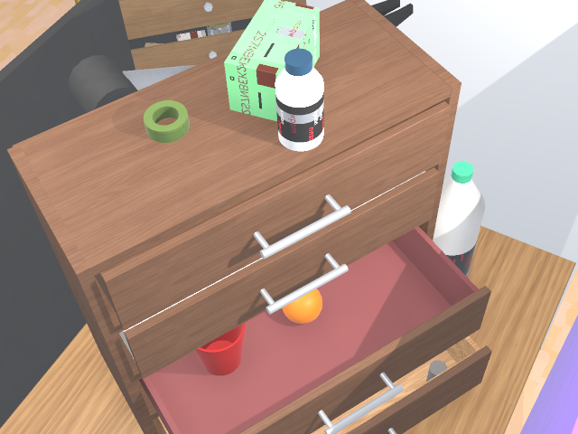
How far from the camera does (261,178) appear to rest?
89.2 cm

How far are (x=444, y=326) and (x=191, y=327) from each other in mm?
354

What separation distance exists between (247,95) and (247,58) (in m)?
0.047

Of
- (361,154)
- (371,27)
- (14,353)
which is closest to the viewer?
(361,154)

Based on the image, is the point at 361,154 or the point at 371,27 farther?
the point at 371,27

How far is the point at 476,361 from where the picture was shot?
1169 mm

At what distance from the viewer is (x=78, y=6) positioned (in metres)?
1.478

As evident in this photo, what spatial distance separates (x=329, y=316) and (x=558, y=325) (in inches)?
49.99

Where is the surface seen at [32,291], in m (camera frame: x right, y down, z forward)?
(-0.550, 0.160, 1.669)

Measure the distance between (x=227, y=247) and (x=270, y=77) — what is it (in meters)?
0.202

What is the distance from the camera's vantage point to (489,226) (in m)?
1.937

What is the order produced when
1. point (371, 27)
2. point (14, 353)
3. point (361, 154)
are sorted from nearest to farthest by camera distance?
point (361, 154)
point (371, 27)
point (14, 353)

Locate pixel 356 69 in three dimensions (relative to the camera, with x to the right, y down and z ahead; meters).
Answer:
(0.086, -0.188, 1.000)

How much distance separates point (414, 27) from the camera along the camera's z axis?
1.614 m

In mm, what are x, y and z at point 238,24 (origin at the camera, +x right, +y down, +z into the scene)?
(-185, -710, 2899)

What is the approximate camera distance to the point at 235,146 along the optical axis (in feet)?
3.031

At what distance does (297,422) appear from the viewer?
1032 millimetres

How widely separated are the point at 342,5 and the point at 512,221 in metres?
0.968

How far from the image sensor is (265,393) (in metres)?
1.125

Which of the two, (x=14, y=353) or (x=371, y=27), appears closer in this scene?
(x=371, y=27)

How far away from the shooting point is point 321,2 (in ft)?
5.551

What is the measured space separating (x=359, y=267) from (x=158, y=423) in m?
0.398
